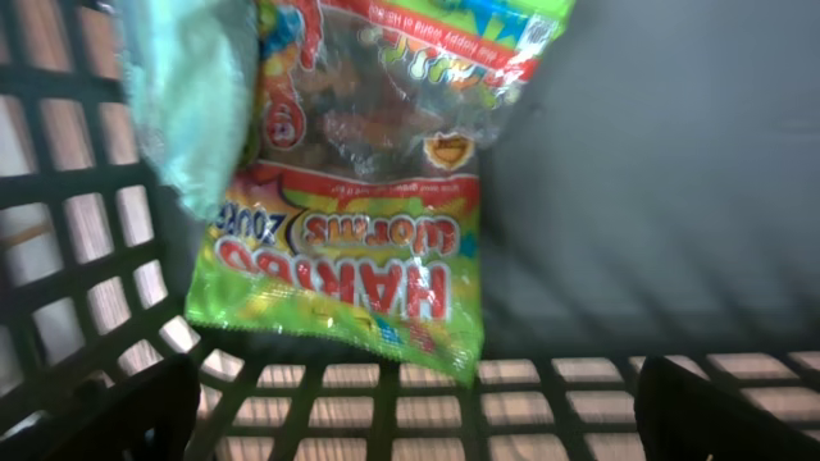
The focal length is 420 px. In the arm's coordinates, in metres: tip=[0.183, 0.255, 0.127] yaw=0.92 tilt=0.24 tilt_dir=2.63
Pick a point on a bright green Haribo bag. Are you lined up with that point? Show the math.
Bright green Haribo bag: pixel (337, 260)
Going straight down, the gripper lands at: (416, 267)
Offset right in the picture ≈ -0.034 m
Offset up in the picture ≈ 0.002 m
Picture right, in the arm's axes = (cos(yaw), sin(yaw)) = (cos(0.92), sin(0.92)) = (0.606, 0.796)
Picture up, in the arm's axes = (-sin(yaw), cos(yaw)) = (-0.796, 0.606)
Move = offset right × picture right + offset up × picture up = -0.034 × (0.606, 0.796) + 0.002 × (-0.796, 0.606) = (-0.022, -0.026) m
Target = tip + move = (0.183, 0.255) + (-0.022, -0.026) = (0.161, 0.229) m
Length of the move = √((-0.022)² + (-0.026)²) = 0.034 m
Lined up (within 0.02 m)? 0.034 ≥ 0.02, so no
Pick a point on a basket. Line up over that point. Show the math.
Basket: pixel (300, 404)
Going straight down, the gripper lands at: (416, 267)
Offset right in the picture ≈ -0.049 m
Offset up in the picture ≈ -0.059 m
Picture right, in the arm's axes = (cos(yaw), sin(yaw)) = (cos(0.92), sin(0.92)) = (0.606, 0.796)
Picture up, in the arm's axes = (-sin(yaw), cos(yaw)) = (-0.796, 0.606)
Move = offset right × picture right + offset up × picture up = -0.049 × (0.606, 0.796) + (-0.059) × (-0.796, 0.606) = (0.017, -0.075) m
Target = tip + move = (0.183, 0.255) + (0.017, -0.075) = (0.200, 0.180) m
Length of the move = √(0.017² + (-0.075)²) = 0.077 m
Lined up before moving (within 0.02 m)? 0.077 ≥ 0.02, so no
